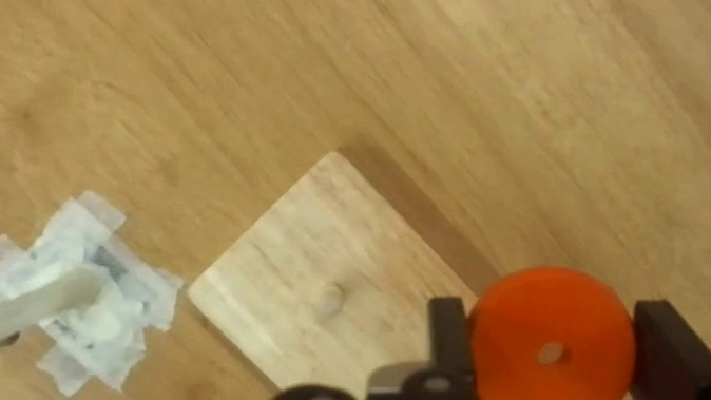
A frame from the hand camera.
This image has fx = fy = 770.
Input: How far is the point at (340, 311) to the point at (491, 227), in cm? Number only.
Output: 4.8
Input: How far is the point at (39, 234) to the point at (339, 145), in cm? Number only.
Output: 8.3
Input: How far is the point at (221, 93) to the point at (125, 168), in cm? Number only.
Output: 3.2
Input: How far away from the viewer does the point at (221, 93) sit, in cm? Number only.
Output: 21.0
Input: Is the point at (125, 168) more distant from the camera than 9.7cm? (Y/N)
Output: Y.
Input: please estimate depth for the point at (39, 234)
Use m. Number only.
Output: 0.211
